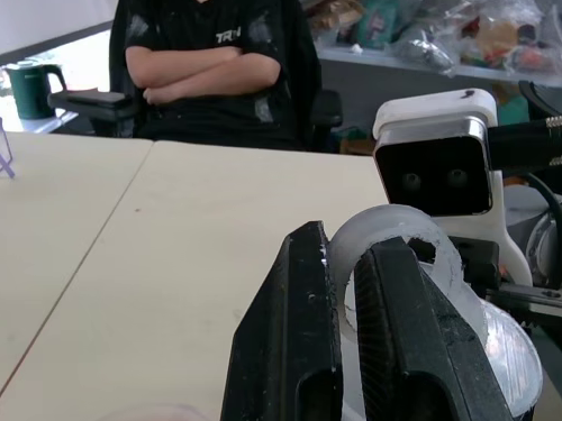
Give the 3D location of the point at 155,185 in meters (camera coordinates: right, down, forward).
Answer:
(-0.149, -0.029, 0.533)

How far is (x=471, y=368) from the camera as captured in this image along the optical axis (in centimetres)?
6.1

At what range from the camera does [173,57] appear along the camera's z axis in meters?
1.05

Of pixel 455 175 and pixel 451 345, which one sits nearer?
pixel 451 345

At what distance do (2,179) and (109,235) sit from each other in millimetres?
178

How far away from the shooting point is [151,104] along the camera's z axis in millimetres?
1108

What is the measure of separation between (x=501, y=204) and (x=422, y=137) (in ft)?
0.15

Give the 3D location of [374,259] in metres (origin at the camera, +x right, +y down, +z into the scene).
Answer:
(0.017, 0.009, 0.079)

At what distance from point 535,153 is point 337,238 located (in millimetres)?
105

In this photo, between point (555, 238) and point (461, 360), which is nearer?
point (461, 360)

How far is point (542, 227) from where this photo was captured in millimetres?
247

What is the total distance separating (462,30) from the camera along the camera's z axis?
54.90 inches

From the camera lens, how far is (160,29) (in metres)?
1.08

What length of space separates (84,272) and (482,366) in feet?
1.27

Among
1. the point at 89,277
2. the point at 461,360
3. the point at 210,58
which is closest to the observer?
the point at 461,360

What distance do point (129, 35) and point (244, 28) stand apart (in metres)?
0.28

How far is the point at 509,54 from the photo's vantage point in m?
1.39

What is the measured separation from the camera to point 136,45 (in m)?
1.07

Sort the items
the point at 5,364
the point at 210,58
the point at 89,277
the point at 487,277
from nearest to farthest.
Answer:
the point at 487,277 < the point at 5,364 < the point at 89,277 < the point at 210,58

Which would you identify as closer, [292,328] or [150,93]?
[292,328]

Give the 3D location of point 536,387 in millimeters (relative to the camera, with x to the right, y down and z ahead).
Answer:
(75, 53, 128)

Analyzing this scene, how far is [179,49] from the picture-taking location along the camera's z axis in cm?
107.8

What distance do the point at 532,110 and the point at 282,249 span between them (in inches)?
38.91
